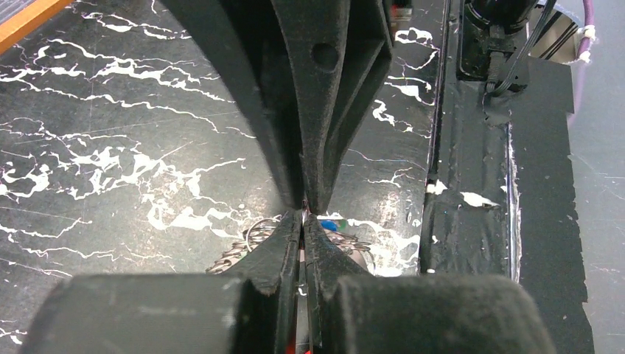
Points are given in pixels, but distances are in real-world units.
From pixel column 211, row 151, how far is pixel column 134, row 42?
Approx. 6.4 in
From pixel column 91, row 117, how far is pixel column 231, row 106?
Approx. 5.1 in
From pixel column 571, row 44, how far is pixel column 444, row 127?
Approx. 7.7 in
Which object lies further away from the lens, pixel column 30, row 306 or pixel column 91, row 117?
Pixel column 91, row 117
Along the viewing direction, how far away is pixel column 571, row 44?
Approx. 13.6 in
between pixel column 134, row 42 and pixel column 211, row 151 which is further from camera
Pixel column 134, row 42
